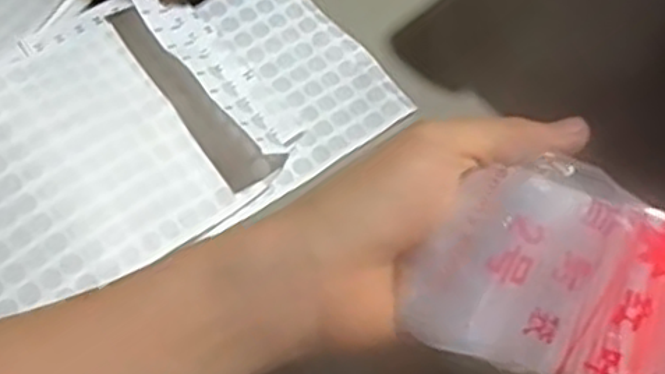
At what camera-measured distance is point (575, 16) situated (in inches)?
20.91

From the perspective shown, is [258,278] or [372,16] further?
[372,16]

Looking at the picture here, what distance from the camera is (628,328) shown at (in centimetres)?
29.3

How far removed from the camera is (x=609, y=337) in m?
0.294

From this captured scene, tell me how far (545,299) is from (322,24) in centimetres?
23.9

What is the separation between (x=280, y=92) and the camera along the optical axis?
460mm

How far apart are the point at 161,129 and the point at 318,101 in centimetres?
8.8

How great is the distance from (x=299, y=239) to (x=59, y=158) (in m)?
0.150

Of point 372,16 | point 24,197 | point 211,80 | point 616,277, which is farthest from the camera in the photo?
point 372,16

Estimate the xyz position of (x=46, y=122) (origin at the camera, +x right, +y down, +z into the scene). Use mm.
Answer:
(-138, -31, 399)

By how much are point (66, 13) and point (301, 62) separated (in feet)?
0.422

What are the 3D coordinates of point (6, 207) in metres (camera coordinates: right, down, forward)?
(-0.150, 0.009, 0.378)

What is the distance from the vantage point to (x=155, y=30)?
42.9cm

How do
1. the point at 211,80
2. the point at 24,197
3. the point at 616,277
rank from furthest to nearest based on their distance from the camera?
the point at 211,80, the point at 24,197, the point at 616,277

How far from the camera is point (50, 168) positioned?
1.275ft

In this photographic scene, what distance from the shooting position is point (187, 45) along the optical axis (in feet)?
1.423

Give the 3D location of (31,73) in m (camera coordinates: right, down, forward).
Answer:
(-0.150, -0.056, 0.415)

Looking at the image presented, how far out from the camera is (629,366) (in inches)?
11.58

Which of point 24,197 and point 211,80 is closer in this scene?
point 24,197

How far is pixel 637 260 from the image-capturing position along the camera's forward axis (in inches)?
11.56

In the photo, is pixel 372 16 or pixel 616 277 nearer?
pixel 616 277

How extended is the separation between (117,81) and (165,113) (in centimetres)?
3.0

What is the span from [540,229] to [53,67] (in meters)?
0.257
